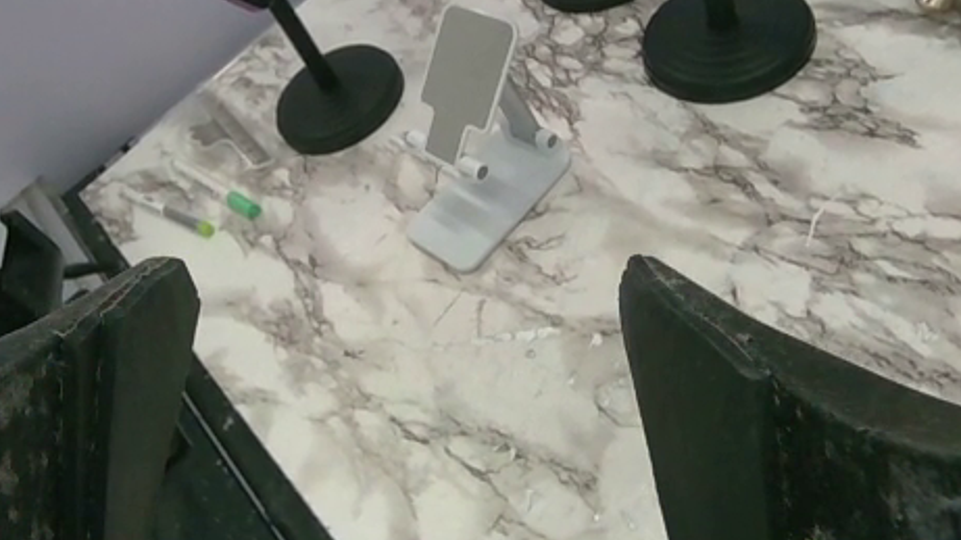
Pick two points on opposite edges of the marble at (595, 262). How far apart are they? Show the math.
True size ≈ 47.9 cm
Edge pixels: (296, 485), (924, 17)
Size in pixels = √((924 - 296)² + (485 - 17)²) = 783 px
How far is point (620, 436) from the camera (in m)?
0.41
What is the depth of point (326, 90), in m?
0.67
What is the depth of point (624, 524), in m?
0.39
